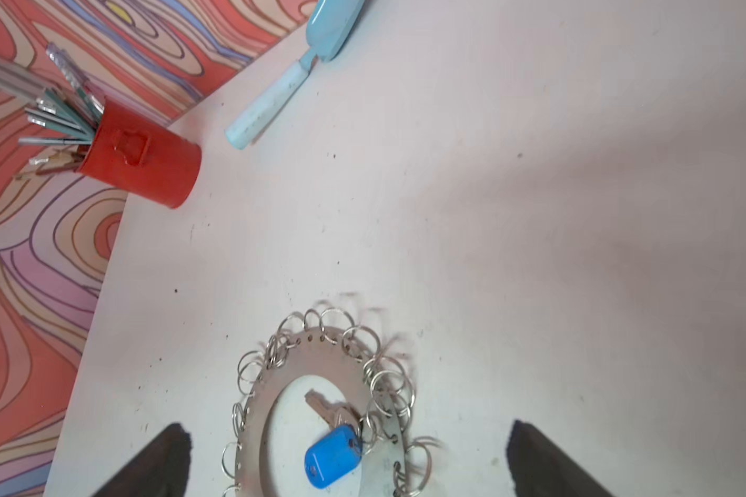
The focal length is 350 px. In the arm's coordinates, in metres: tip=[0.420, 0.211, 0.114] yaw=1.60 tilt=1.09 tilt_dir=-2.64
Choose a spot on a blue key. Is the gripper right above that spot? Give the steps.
Blue key: pixel (335, 454)
Spot straight below the gripper: (480, 433)
Gap right in the picture ≈ -0.082 m
Gap up in the picture ≈ -0.011 m
Picture right, in the arm's axes = (cos(yaw), sin(yaw)) = (cos(1.60), sin(1.60)) = (-0.029, 1.000)
Picture up, in the arm's axes = (-sin(yaw), cos(yaw)) = (-1.000, -0.029)
Move = gap right × picture right + gap up × picture up = -0.082 × (-0.029, 1.000) + (-0.011) × (-1.000, -0.029) = (0.013, -0.082) m
Target = tip + move = (0.420, 0.211) + (0.013, -0.082) = (0.433, 0.129) m
Distance to move = √(0.013² + (-0.082)²) = 0.083 m
Lined up (within 0.02 m)? 0.083 ≥ 0.02, so no
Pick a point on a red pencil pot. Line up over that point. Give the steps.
Red pencil pot: pixel (139, 156)
Spot straight below the gripper: (480, 433)
Gap right in the picture ≈ -0.331 m
Gap up in the picture ≈ 0.271 m
Picture right, in the arm's axes = (cos(yaw), sin(yaw)) = (cos(1.60), sin(1.60)) = (-0.029, 1.000)
Picture up, in the arm's axes = (-sin(yaw), cos(yaw)) = (-1.000, -0.029)
Move = gap right × picture right + gap up × picture up = -0.331 × (-0.029, 1.000) + 0.271 × (-1.000, -0.029) = (-0.261, -0.339) m
Target = tip + move = (0.420, 0.211) + (-0.261, -0.339) = (0.159, -0.128) m
Distance to move = √((-0.261)² + (-0.339)²) = 0.428 m
Already lined up (within 0.02 m)? 0.428 ≥ 0.02, so no
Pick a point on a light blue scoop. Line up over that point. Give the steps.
Light blue scoop: pixel (339, 7)
Spot straight below the gripper: (480, 433)
Gap right in the picture ≈ -0.063 m
Gap up in the picture ≈ 0.320 m
Picture right, in the arm's axes = (cos(yaw), sin(yaw)) = (cos(1.60), sin(1.60)) = (-0.029, 1.000)
Picture up, in the arm's axes = (-sin(yaw), cos(yaw)) = (-1.000, -0.029)
Move = gap right × picture right + gap up × picture up = -0.063 × (-0.029, 1.000) + 0.320 × (-1.000, -0.029) = (-0.318, -0.072) m
Target = tip + move = (0.420, 0.211) + (-0.318, -0.072) = (0.102, 0.139) m
Distance to move = √((-0.318)² + (-0.072)²) = 0.326 m
Already lined up (within 0.02 m)? 0.326 ≥ 0.02, so no
